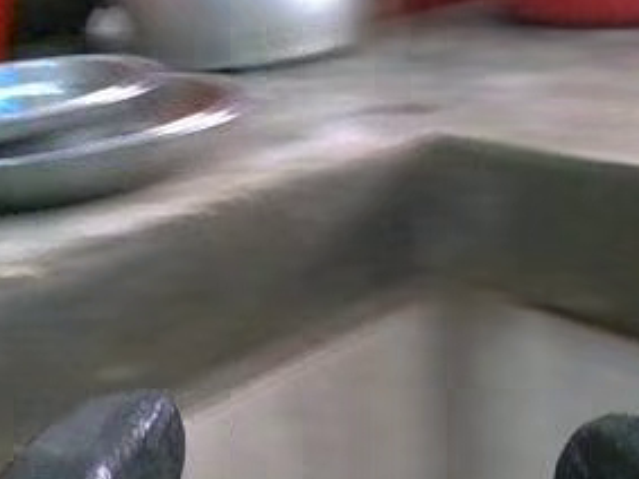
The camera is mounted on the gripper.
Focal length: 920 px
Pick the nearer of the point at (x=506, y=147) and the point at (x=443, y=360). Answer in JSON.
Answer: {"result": "point at (x=506, y=147)"}
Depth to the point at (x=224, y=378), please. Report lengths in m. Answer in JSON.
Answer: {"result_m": 0.435}
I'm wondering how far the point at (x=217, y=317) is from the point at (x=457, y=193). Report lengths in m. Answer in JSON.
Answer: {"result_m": 0.134}
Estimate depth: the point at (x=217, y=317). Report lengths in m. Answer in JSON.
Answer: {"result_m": 0.423}
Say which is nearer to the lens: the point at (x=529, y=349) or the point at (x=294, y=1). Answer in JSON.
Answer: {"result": "point at (x=529, y=349)"}
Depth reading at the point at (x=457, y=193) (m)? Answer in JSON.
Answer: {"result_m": 0.458}
